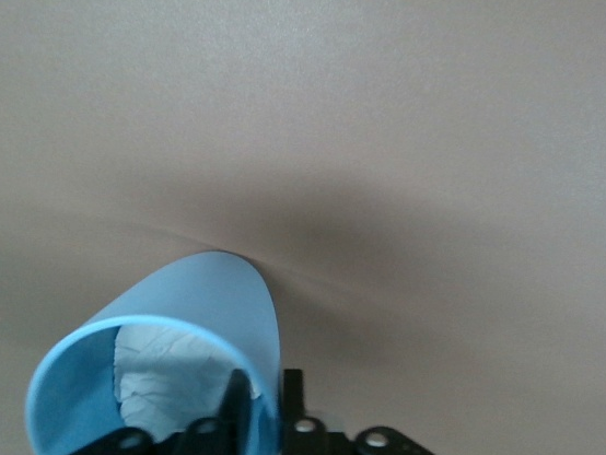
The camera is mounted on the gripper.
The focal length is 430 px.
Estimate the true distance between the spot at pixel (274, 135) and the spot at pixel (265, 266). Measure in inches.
Straight line: 2.7 in.
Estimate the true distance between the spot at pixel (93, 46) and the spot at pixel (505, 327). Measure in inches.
Straight line: 10.2 in.
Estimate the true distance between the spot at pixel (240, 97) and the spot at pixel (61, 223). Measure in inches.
Straight line: 4.4 in.
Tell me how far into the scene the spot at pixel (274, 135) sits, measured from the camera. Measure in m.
Estimated at 0.209 m.
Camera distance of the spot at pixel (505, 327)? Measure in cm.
About 24.3 cm from the camera.
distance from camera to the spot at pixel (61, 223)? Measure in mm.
Roughly 215 mm.
